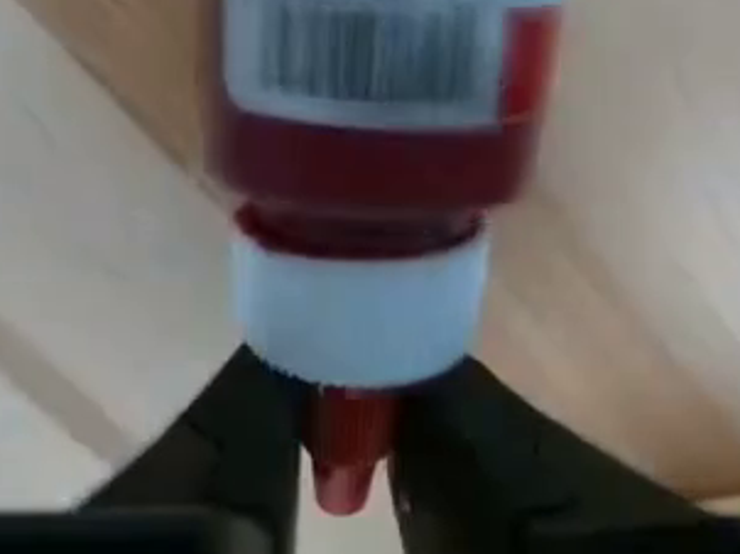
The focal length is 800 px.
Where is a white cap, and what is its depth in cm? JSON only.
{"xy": [358, 297], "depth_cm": 8.2}
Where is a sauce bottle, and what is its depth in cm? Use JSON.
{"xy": [390, 18], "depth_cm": 7.2}
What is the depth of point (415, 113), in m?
0.074
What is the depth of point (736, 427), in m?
0.125
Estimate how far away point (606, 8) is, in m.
0.099
